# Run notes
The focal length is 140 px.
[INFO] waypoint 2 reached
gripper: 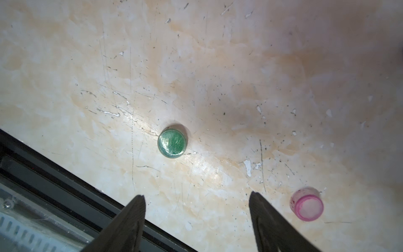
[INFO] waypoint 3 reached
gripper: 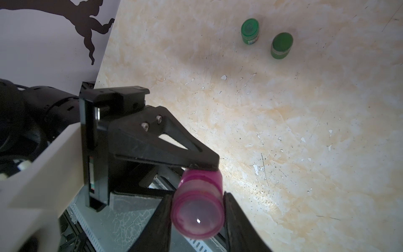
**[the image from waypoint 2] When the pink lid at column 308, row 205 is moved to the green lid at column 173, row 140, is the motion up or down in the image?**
Up.

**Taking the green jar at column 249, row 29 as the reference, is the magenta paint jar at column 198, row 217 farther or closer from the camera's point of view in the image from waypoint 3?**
Closer.

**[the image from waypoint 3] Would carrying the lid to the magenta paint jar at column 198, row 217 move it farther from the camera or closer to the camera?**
Closer.

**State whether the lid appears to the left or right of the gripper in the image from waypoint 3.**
Right.

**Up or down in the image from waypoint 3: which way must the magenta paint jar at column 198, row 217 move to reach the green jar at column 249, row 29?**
Up.

